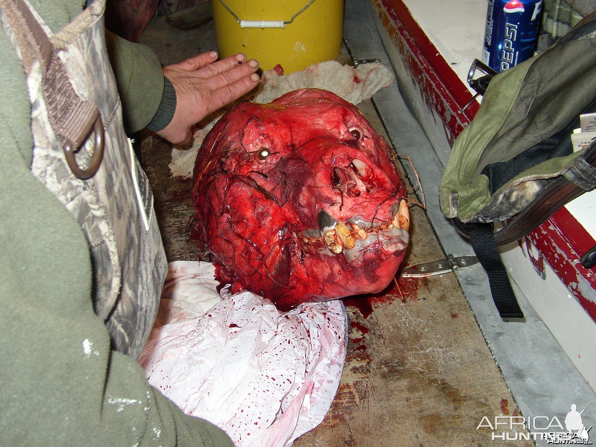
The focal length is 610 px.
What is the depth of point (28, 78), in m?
0.535
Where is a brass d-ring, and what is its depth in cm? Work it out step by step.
Position in the image: (95, 153)
Edges: (75, 175), (102, 121)
Span in the image = √((102 - 75)² + (175 - 121)²) = 60 px
True span ≈ 5.7 cm
Distance = focal length × true span / span in the image = 610 × 5.7 / 60 = 58.0 cm
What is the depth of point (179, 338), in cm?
92.9
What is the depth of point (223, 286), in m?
1.047
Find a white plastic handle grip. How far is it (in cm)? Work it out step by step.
Position in the image: (262, 24)
Edges: (240, 24), (285, 24)
Span in the image = 285 - 240 = 45 px
True span ≈ 9.3 cm
Distance = focal length × true span / span in the image = 610 × 9.3 / 45 = 126.1 cm
